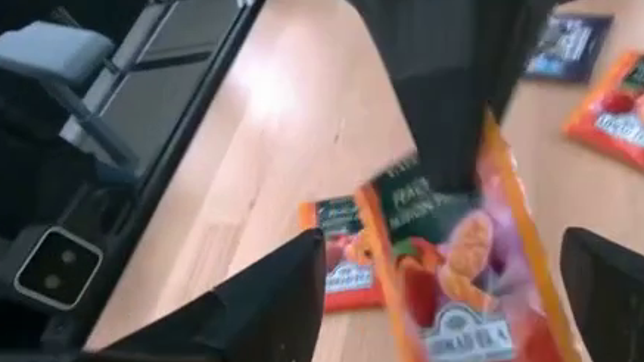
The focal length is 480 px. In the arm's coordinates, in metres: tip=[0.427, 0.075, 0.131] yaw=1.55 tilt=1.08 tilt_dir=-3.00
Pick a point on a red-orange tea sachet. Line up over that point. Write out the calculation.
Red-orange tea sachet: at (475, 278)
Where the gripper would land: (464, 314)
Offset right in the picture: about 0.005 m
Offset up in the picture: about 0.007 m
Picture right, in the arm's axes = (cos(yaw), sin(yaw)) = (cos(1.55), sin(1.55)) = (0.021, 1.000)
Picture up, in the arm's axes = (-sin(yaw), cos(yaw)) = (-1.000, 0.021)
Move = offset right * picture right + offset up * picture up = 0.005 * (0.021, 1.000) + 0.007 * (-1.000, 0.021) = (-0.007, 0.005) m
Target = tip + move = (0.427, 0.075) + (-0.007, 0.005) = (0.420, 0.080) m
Distance to move = sqrt((-0.007)^2 + 0.005^2) = 0.009 m
Lined up before the move (within 0.02 m)? 0.009 < 0.02, so yes
